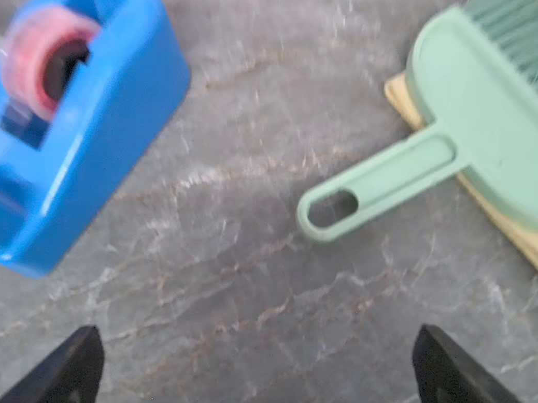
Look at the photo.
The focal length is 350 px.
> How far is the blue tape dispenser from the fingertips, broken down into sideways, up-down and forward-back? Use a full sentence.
My fingers reach the blue tape dispenser once I move 0.064 m to the left, 0.050 m up and 0.066 m forward.
